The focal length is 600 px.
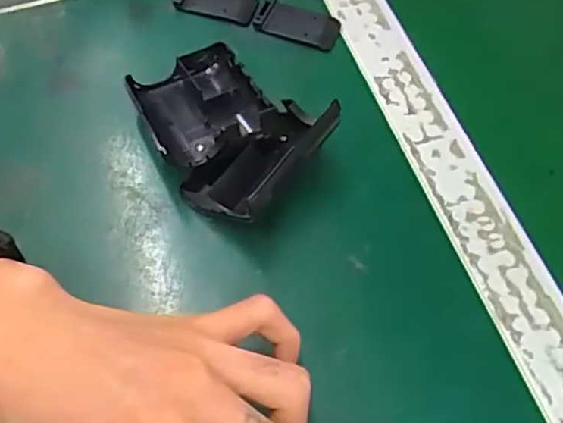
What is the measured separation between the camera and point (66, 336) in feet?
0.77

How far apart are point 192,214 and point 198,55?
10.2cm

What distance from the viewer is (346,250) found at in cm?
33.3

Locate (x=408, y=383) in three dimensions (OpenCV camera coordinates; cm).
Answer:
(6.1, 8.4, 30.5)

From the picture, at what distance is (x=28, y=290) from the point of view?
0.831 feet

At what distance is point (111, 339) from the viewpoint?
234 mm

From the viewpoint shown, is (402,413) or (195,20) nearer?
(402,413)

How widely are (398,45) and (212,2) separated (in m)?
0.13

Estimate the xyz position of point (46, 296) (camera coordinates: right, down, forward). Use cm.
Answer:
(-10.1, 3.7, 25.3)

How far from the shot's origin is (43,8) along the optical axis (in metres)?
0.41

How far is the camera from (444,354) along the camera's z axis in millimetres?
314

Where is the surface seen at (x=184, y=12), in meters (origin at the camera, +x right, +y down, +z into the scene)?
(-0.067, -0.138, 0.409)

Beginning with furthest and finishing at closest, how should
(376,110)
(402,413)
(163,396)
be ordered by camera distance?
(376,110), (402,413), (163,396)

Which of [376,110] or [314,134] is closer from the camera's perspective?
[314,134]

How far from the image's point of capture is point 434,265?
33.5 centimetres

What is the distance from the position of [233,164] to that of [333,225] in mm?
66

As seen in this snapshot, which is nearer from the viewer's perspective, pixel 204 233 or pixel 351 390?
pixel 351 390

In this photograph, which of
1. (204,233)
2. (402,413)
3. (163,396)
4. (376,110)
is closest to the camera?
(163,396)

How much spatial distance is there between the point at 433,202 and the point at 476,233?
1.12 inches

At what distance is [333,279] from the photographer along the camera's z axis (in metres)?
0.33

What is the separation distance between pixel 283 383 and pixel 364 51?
245mm

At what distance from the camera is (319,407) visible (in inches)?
11.77

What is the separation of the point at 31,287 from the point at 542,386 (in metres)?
0.24
